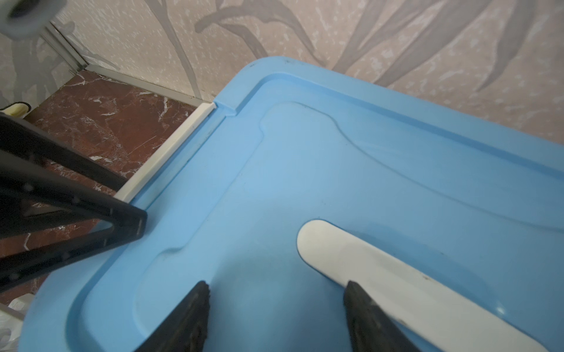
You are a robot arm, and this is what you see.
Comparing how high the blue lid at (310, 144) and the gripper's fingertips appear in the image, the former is higher.
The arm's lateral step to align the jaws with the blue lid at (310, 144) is 2.6 cm right.
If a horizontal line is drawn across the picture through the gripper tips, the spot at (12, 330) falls below it.
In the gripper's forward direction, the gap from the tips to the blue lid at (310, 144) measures 6.7 cm.
